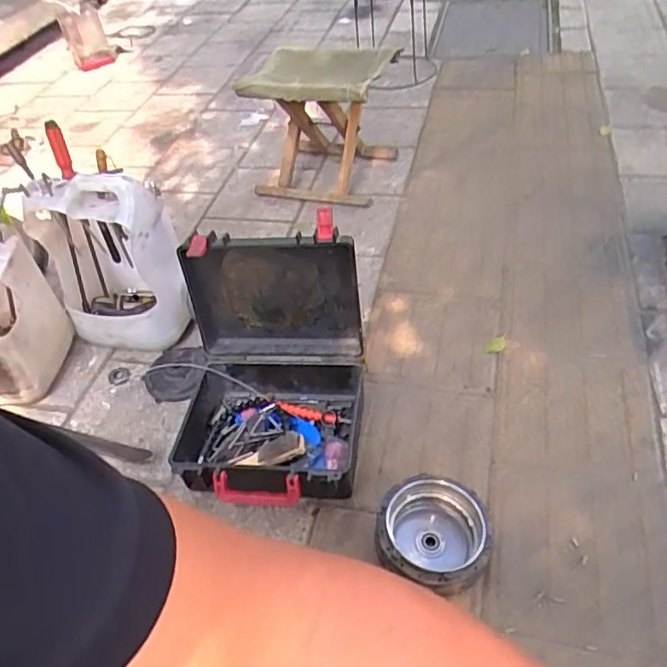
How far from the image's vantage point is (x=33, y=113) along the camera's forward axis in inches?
76.48

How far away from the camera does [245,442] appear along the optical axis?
95.5 cm

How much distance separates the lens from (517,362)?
1068mm

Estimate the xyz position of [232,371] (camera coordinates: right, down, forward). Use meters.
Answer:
(-0.173, 0.065, 1.022)

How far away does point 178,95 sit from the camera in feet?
6.549

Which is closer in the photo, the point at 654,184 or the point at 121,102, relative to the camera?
the point at 654,184

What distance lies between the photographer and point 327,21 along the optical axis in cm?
247.5

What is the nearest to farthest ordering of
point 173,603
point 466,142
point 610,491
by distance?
point 173,603 → point 610,491 → point 466,142

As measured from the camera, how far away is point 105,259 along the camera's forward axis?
3.813 feet

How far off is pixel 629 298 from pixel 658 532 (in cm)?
47.8

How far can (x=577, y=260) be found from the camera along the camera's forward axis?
123.0 centimetres

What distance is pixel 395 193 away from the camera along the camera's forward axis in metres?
1.481

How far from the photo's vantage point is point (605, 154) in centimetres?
151.7

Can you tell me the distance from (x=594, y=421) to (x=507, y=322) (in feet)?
0.840

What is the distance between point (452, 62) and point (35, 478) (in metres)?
2.112

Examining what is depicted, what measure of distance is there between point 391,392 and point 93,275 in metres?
0.634

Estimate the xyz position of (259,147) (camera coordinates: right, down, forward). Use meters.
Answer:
(-0.215, -0.540, 1.739)

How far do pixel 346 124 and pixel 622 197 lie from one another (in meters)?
0.662

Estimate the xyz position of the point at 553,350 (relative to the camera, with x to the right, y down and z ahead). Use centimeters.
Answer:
(39.7, 3.2, 107.6)

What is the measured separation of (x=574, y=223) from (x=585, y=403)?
50.5cm

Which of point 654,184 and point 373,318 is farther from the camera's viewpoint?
point 654,184

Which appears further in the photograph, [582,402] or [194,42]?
[194,42]

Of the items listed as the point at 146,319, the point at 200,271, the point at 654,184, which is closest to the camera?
the point at 200,271
